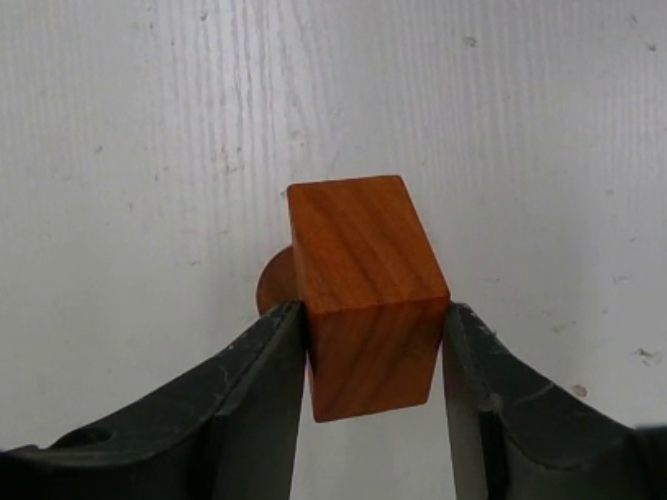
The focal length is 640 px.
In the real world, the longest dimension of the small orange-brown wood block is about 2.2 inches.
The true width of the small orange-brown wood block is 1.2 inches.
